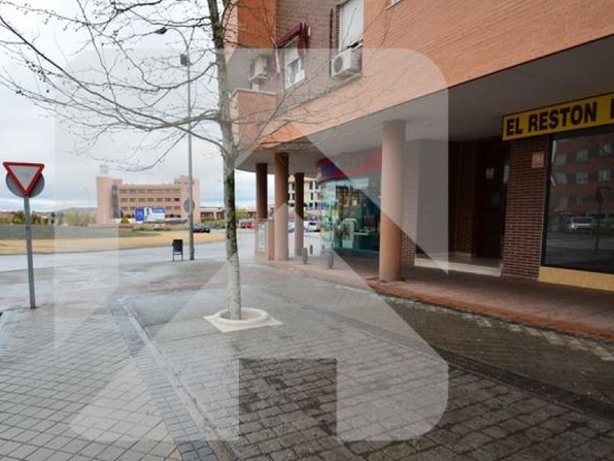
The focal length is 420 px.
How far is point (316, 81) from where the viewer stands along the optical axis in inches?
422

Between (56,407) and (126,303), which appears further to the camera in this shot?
(126,303)

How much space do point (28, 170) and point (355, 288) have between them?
6852 millimetres

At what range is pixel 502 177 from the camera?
1238 centimetres

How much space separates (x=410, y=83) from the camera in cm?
731

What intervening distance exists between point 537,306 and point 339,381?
4.46 metres

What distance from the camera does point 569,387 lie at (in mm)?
4076

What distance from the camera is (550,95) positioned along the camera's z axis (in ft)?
25.4

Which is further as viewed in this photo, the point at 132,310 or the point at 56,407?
the point at 132,310

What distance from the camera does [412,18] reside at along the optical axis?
721 centimetres

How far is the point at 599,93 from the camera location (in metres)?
7.82

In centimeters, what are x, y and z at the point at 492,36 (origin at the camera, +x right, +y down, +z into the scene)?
(240, -252, 586)

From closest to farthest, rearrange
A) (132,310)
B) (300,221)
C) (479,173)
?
1. (132,310)
2. (479,173)
3. (300,221)

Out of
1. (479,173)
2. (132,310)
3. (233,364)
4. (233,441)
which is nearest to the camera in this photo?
(233,441)

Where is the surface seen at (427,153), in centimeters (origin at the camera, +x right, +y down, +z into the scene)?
(335, -219, 1250)

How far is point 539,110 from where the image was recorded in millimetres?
8924

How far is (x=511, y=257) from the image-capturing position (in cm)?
990

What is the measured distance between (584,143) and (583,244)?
192cm

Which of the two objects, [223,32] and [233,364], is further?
[223,32]

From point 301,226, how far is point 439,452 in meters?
12.8

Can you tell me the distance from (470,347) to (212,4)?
5486mm

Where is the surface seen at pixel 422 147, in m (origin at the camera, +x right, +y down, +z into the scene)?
(3.21, -2.32, 12.40)

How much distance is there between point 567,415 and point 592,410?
0.24 metres
